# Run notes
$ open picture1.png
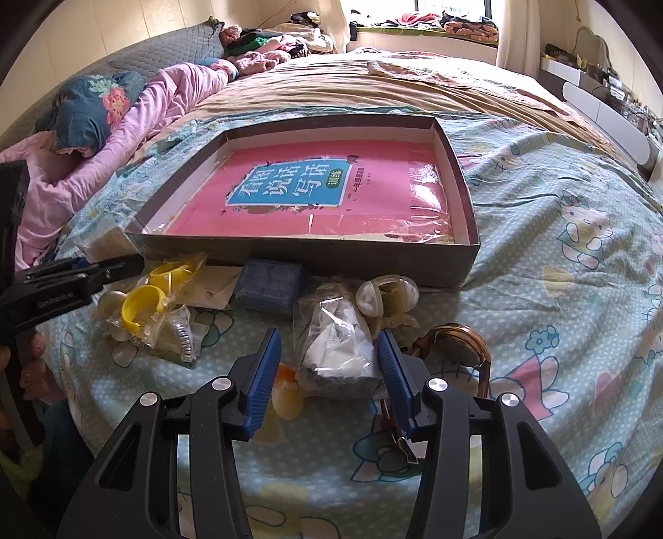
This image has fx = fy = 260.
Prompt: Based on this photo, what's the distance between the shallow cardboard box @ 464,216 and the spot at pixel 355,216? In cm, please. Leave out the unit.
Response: 8.8

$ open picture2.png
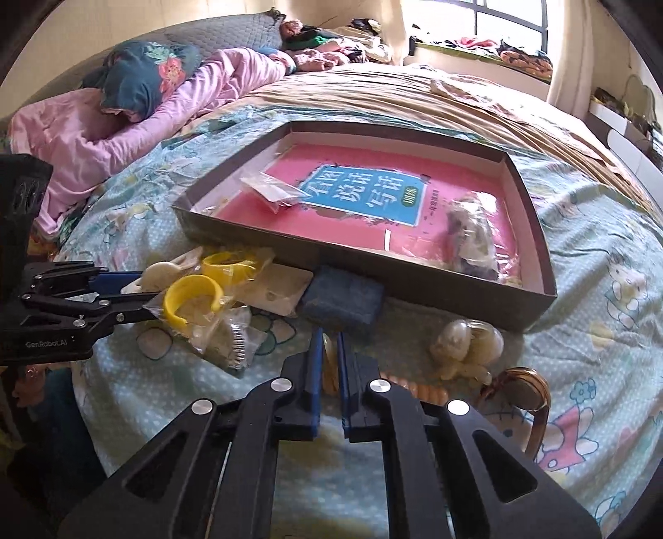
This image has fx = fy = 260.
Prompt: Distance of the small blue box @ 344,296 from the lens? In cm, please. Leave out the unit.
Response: 14.0

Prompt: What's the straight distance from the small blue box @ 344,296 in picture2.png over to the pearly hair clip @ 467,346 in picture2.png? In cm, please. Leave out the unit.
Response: 7.1

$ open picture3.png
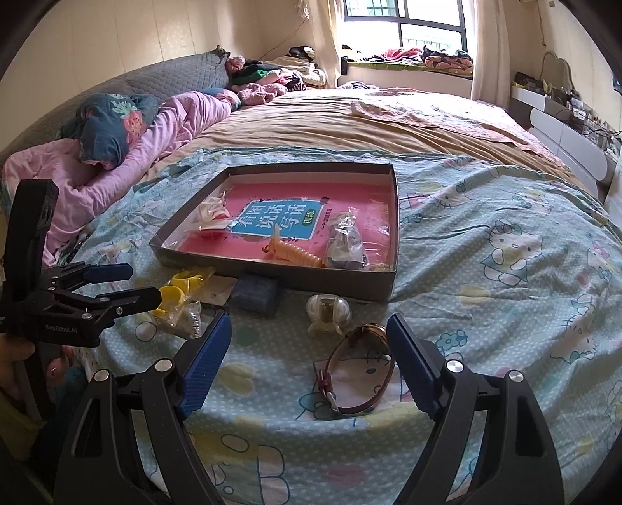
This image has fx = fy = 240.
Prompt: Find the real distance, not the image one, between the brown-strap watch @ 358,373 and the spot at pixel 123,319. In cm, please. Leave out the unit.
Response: 27.3

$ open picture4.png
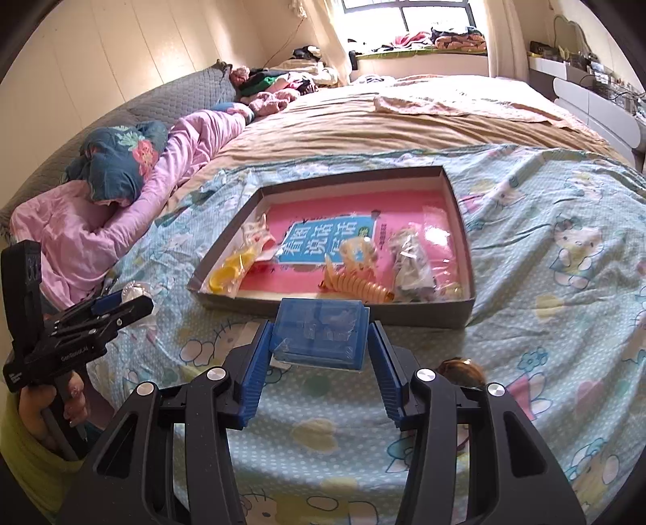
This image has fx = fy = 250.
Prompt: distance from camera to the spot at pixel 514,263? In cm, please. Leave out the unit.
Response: 18.9

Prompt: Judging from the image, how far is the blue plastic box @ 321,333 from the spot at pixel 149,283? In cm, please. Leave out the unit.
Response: 42.9

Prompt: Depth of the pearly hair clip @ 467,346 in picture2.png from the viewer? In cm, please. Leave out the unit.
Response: 10.4

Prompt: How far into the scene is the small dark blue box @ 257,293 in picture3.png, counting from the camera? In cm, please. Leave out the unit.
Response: 21.3

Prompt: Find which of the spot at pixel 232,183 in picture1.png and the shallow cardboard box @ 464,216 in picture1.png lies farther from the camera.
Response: spot at pixel 232,183 in picture1.png

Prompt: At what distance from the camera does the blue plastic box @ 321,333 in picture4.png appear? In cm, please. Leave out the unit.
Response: 10.4

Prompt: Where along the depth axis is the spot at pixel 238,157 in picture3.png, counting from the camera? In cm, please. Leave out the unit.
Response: 57.1

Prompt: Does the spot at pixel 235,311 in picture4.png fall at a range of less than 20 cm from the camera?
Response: Nope.

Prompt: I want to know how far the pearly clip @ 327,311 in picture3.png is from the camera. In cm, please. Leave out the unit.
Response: 18.3

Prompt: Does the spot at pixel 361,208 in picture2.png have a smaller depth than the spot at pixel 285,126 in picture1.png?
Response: Yep.

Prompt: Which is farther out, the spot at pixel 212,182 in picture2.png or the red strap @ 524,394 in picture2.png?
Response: spot at pixel 212,182 in picture2.png

